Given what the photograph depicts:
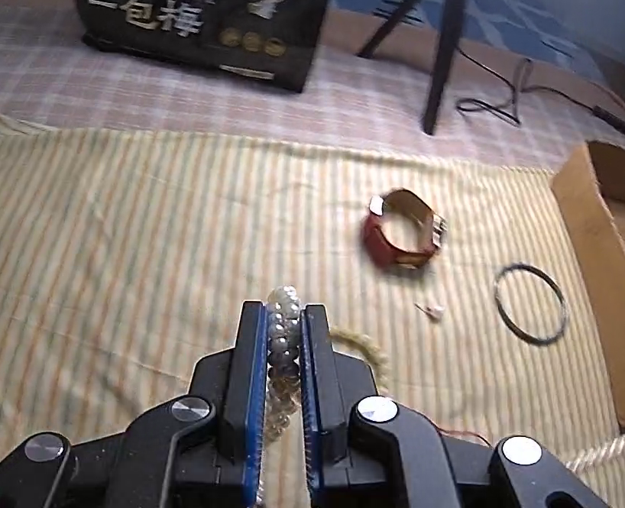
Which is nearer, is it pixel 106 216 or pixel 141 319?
pixel 141 319

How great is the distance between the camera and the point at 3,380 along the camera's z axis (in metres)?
0.215

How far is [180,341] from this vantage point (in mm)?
262

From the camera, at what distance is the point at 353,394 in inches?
3.66

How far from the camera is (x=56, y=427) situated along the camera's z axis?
213mm

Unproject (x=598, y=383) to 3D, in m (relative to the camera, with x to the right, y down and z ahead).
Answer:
(0.225, 0.107, 0.313)

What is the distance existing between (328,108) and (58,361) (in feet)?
1.028

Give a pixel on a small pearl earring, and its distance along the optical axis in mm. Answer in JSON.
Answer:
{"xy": [434, 309], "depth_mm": 314}

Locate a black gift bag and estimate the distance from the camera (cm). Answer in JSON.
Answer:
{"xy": [206, 3], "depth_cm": 35.7}

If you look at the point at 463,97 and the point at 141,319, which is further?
the point at 463,97

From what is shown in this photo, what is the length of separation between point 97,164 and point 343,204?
185 millimetres

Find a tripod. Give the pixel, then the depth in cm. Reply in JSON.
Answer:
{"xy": [445, 53], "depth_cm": 40.6}

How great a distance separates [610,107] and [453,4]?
41.5 cm

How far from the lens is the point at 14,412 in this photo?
20.9cm

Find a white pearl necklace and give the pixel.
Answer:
(283, 328)

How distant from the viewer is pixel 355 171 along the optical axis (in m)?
0.374

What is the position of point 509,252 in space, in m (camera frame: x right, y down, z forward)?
(0.163, 0.002, 0.367)

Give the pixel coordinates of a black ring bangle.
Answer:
(529,302)

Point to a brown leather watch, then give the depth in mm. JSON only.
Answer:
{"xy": [403, 240], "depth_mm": 348}

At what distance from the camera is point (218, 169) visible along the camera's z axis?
340mm

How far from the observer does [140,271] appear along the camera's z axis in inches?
10.97

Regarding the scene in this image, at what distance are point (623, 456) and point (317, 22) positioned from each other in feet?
1.426

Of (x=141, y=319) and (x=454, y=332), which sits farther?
(x=454, y=332)
